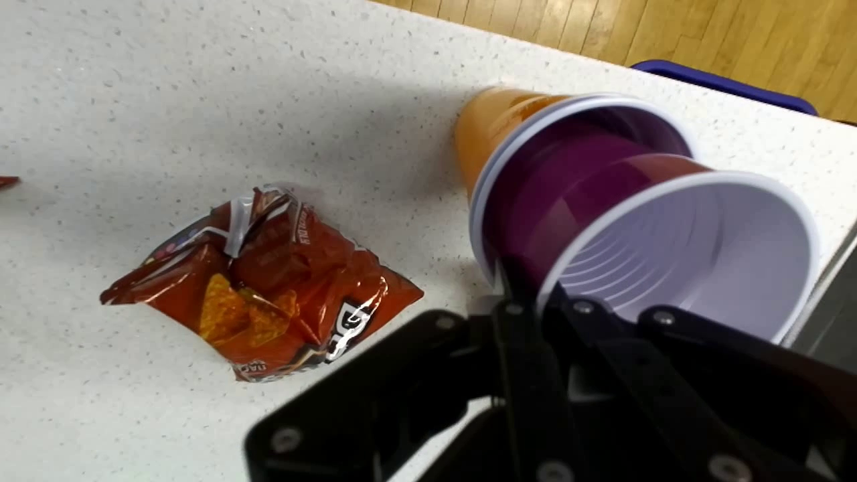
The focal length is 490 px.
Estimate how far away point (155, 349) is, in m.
0.326
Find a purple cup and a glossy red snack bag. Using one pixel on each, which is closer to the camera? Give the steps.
Purple cup: pixel (669, 248), depth ≈ 19.2 cm
Glossy red snack bag: pixel (268, 288), depth ≈ 23.9 cm
Depths: 19.2 < 23.9
Closer to the camera: purple cup
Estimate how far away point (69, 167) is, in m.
0.268
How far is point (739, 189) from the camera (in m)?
0.154
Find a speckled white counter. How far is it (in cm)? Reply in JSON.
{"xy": [167, 87], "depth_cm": 25.9}
